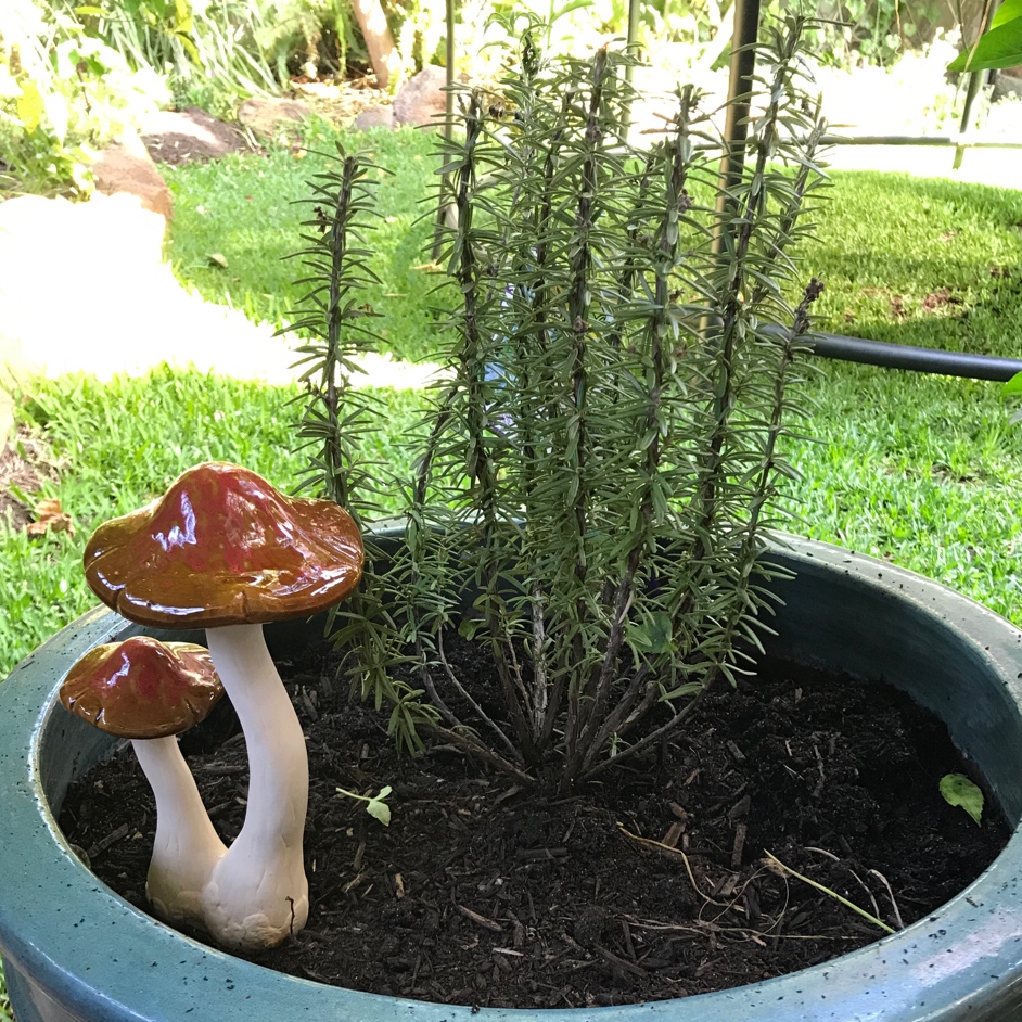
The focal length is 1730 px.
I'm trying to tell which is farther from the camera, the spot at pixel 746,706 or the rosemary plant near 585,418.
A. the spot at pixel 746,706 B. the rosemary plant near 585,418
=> A
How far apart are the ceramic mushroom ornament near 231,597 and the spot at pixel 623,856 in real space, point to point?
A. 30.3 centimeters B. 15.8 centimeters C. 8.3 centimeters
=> A
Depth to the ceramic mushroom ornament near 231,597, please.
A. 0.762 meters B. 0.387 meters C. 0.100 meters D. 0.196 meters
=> A
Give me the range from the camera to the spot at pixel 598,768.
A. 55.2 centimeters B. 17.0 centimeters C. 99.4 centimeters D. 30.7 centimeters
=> C
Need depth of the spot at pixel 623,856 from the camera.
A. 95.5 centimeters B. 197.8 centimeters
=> A
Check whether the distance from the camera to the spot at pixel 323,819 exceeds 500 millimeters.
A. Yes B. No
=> A
